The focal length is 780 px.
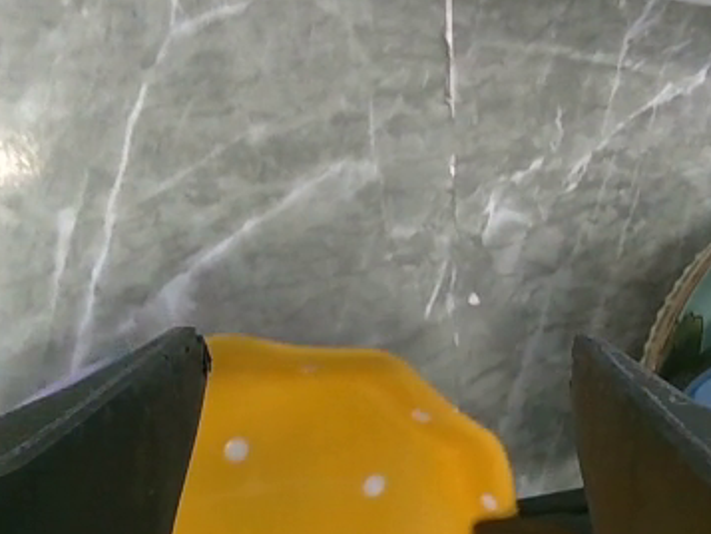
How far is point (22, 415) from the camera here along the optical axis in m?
0.103

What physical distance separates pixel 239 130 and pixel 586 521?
0.178 meters

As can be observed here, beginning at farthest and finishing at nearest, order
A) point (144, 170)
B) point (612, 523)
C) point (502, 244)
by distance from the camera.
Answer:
1. point (502, 244)
2. point (144, 170)
3. point (612, 523)

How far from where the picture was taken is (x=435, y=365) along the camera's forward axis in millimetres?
321

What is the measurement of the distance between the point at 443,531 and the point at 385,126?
15.3cm

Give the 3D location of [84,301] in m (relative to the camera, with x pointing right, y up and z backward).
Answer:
(-0.091, -0.012, -0.272)

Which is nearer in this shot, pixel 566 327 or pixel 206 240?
pixel 206 240

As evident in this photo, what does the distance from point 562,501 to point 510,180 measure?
0.459ft

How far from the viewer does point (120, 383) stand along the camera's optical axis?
0.376 ft

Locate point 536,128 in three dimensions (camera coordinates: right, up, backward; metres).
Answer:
(0.079, 0.060, -0.334)

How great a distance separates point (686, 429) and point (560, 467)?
26.7 cm

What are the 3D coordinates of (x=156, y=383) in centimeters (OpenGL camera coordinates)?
(-3.1, -1.8, -12.6)

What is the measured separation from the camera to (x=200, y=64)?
0.925 ft

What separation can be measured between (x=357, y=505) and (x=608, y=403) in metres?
0.158

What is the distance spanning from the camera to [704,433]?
91 mm

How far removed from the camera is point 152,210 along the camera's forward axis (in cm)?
27.9

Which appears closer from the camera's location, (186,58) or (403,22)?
(186,58)

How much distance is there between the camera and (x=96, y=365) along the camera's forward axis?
0.898 ft

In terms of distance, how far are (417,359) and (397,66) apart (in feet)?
0.387

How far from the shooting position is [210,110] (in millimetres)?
284

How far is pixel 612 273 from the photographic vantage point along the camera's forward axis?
35.2 centimetres

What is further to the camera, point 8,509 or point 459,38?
point 459,38

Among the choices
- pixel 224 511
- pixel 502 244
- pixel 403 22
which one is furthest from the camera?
pixel 502 244
